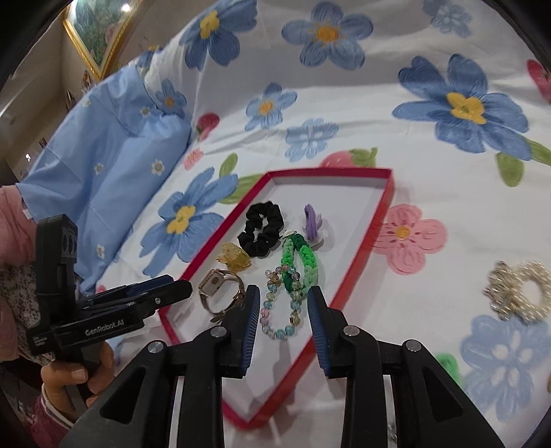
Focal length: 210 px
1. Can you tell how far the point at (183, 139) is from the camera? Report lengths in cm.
I'd estimate 60.5 cm.
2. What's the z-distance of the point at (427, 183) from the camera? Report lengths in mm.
Maybe 196 mm.
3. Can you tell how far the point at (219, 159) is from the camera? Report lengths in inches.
Estimated at 19.0 in.
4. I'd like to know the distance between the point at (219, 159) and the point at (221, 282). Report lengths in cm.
About 34.0 cm.
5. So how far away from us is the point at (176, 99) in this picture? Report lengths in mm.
It's 543 mm away.
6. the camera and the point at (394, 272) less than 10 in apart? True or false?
True.
